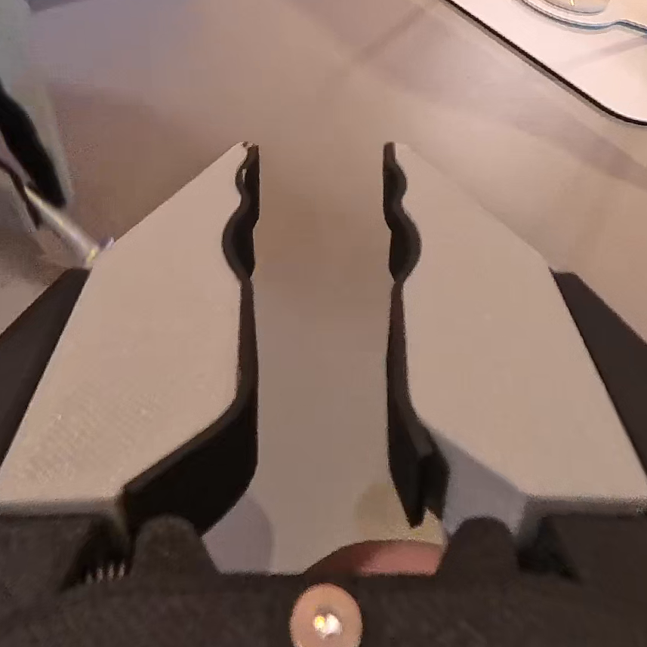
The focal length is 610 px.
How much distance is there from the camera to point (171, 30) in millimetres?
299

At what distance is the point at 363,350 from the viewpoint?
0.749 feet

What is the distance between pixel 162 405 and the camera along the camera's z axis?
0.076 metres

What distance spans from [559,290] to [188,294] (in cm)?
5.5

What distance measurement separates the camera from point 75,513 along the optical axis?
0.067 meters

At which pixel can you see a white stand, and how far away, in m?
[564,16], 0.362 m

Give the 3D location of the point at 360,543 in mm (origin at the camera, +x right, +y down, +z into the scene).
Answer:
(11, 62, 196)

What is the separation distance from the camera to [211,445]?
7.2cm

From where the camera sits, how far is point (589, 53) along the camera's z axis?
35.4 cm

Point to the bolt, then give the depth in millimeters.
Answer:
(66,231), 198 millimeters

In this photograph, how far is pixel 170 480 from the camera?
0.070m

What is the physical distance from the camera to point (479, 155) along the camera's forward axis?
0.960 ft

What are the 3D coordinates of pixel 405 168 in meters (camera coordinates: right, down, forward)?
(0.016, -0.031, 0.117)
